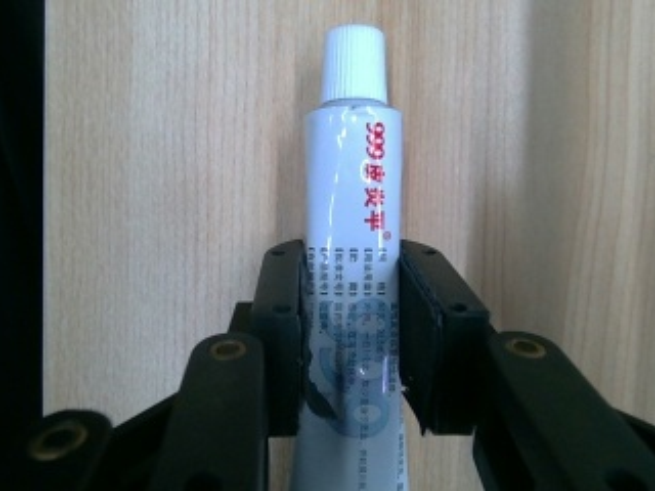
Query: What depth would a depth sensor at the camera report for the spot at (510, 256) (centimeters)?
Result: The depth is 11.2 cm.
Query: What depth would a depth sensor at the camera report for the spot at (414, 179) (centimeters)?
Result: The depth is 11.1 cm.
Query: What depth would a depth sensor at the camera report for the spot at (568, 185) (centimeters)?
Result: The depth is 11.2 cm.
